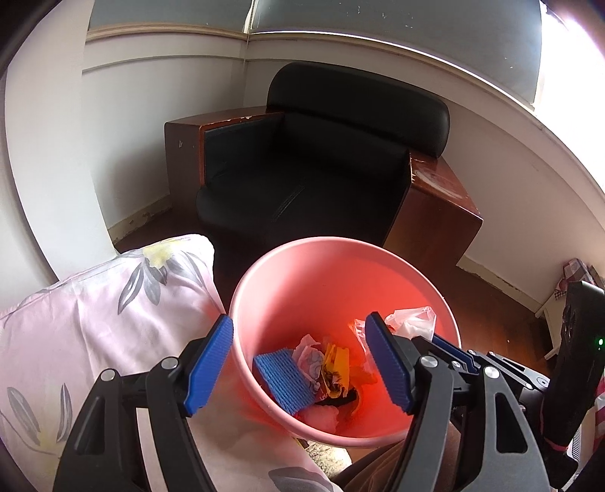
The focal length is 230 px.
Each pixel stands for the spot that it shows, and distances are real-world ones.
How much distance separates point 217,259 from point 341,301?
1.694ft

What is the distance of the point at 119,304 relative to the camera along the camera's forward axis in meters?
0.19

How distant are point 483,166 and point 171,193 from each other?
134.3 centimetres

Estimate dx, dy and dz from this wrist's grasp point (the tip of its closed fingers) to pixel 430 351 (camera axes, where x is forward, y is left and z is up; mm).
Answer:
(13, -98, -35)

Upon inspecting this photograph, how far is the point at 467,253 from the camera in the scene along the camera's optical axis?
1.09 m

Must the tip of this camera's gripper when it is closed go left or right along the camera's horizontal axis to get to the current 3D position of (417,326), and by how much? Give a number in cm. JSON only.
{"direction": "right", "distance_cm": 9.5}

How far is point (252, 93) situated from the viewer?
114.3cm

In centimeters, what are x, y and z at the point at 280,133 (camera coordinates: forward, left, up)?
(88.5, 8.3, 51.7)

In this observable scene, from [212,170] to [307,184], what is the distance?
305mm

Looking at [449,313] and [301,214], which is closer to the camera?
[449,313]

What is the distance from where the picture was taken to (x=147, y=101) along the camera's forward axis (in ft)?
2.23

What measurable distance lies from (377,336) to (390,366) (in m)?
0.02

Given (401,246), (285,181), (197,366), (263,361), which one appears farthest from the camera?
(285,181)

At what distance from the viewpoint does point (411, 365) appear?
73 mm

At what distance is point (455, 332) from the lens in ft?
0.62

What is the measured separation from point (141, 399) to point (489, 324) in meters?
1.32

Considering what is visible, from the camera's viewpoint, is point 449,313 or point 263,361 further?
point 263,361

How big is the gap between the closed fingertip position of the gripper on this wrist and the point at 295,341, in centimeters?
22.7

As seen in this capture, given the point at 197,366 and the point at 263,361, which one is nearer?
the point at 197,366

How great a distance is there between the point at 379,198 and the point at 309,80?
60.4 cm

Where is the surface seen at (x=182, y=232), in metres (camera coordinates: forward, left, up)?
(0.806, 0.446, 0.091)

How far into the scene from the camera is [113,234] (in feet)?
2.74

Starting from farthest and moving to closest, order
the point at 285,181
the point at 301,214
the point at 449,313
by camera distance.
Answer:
the point at 285,181 → the point at 301,214 → the point at 449,313

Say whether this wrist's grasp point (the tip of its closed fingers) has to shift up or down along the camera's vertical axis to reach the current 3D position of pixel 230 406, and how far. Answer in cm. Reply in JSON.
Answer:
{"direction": "down", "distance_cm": 7.7}

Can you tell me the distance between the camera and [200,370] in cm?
7.6

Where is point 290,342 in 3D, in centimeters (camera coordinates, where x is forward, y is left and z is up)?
(33.5, 1.4, -12.9)

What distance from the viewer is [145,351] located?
0.533 feet
